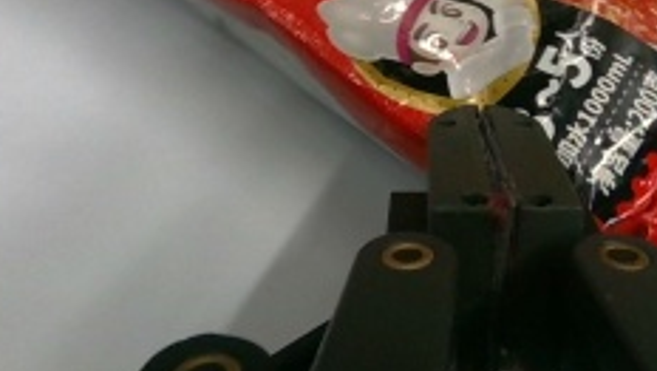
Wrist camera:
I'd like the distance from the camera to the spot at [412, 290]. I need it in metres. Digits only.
0.065
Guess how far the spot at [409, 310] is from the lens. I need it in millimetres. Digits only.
62
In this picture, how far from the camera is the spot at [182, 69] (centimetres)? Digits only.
14.3
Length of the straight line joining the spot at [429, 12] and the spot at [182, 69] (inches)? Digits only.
2.3
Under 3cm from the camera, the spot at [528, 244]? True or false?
False
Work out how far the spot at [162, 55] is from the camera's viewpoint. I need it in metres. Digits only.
0.145
